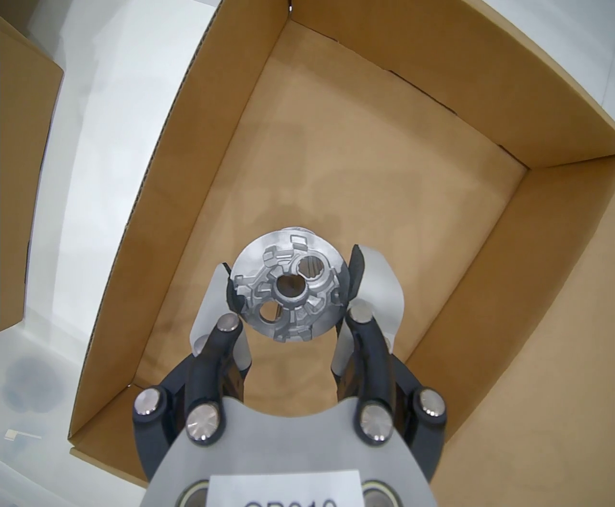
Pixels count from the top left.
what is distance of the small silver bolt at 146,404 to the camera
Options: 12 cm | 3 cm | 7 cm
7 cm
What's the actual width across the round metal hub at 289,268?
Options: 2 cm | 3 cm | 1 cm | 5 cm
5 cm
